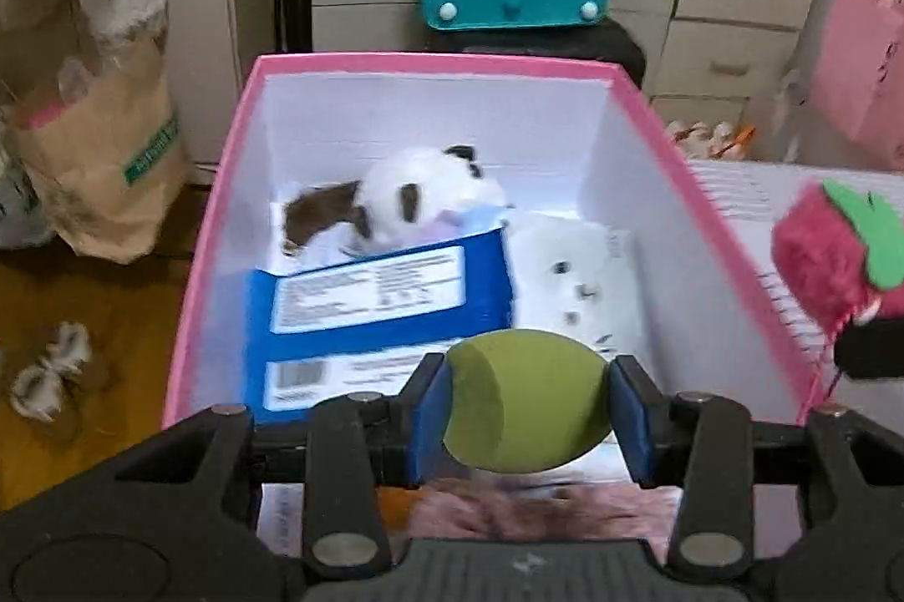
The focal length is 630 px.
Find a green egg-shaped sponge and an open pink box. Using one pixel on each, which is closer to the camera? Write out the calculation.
Green egg-shaped sponge: at (525, 397), depth ~ 14.3 cm
Open pink box: at (215, 227), depth ~ 21.4 cm
Comparison: 14.3 < 21.4
Answer: green egg-shaped sponge
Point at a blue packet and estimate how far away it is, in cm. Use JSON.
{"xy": [381, 311], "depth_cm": 26.5}
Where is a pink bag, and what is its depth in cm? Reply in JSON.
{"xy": [881, 78], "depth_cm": 95.8}
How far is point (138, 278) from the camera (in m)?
1.145
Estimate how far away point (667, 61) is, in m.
1.268
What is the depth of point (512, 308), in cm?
25.4
